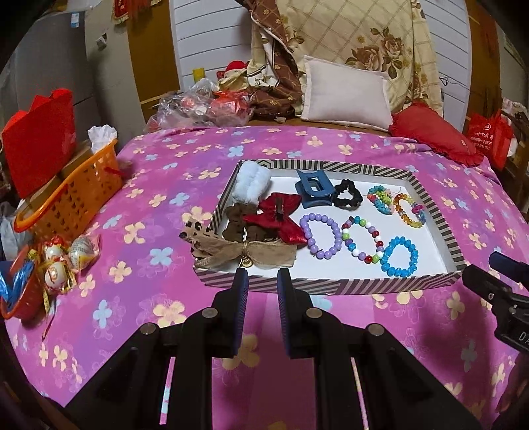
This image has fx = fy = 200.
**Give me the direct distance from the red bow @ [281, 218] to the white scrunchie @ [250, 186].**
Looks like 7.6 cm.

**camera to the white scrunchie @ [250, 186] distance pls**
29.0 cm.

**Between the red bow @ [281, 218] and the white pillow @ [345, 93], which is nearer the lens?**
The red bow.

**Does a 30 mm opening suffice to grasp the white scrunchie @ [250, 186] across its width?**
No

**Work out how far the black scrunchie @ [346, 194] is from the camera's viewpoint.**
Its depth is about 31.8 cm.

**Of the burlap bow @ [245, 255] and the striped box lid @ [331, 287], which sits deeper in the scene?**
The burlap bow is further.

